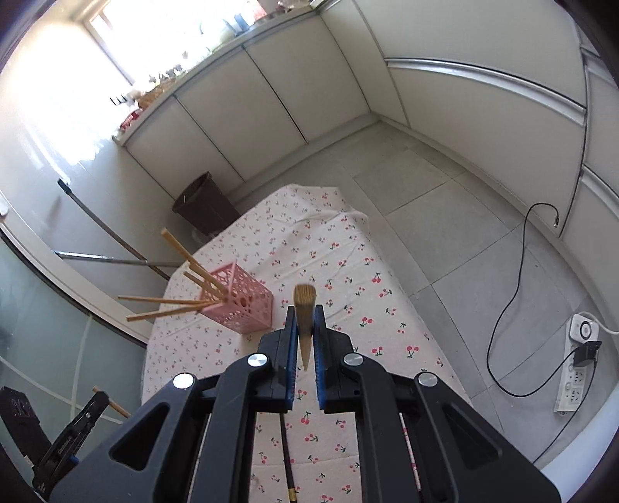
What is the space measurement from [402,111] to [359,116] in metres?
0.39

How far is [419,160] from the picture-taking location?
2.695ft

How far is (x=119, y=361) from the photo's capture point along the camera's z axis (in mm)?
449

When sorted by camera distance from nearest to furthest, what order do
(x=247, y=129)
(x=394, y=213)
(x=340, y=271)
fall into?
(x=340, y=271) → (x=394, y=213) → (x=247, y=129)

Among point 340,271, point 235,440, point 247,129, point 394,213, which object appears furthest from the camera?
point 247,129

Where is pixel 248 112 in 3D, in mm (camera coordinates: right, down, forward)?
(-279, -707, 997)

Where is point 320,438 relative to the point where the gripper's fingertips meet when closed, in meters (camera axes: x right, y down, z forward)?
(0.017, 0.186, 0.098)

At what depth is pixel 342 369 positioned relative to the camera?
0.07 meters

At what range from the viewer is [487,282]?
454 mm

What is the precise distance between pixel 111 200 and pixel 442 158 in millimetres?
1380

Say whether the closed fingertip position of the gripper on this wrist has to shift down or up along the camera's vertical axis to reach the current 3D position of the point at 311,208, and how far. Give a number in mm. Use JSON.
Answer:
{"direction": "up", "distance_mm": 136}

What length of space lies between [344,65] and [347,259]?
109.5 cm

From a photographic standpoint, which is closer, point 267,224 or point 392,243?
point 267,224

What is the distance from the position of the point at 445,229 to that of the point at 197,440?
0.71 metres

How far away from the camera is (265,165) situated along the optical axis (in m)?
1.23

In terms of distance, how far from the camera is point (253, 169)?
1226 mm

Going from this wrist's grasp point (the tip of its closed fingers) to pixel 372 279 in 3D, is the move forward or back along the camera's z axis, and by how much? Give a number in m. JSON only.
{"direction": "forward", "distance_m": 0.203}

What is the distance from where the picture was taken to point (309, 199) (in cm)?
56.0

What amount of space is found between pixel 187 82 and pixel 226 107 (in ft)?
0.81

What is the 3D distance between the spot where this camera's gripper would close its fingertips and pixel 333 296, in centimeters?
22.6

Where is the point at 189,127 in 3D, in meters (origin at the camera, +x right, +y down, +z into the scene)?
(-0.580, -0.645, 0.968)

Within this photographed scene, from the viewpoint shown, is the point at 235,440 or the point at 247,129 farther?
the point at 247,129

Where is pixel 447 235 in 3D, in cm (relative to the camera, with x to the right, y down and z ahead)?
(40.1, -5.9, 58.7)

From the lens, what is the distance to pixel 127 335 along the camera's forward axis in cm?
51.1

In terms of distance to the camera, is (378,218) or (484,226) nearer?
(484,226)

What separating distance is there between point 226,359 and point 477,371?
0.51 metres

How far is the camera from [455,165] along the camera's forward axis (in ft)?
2.33
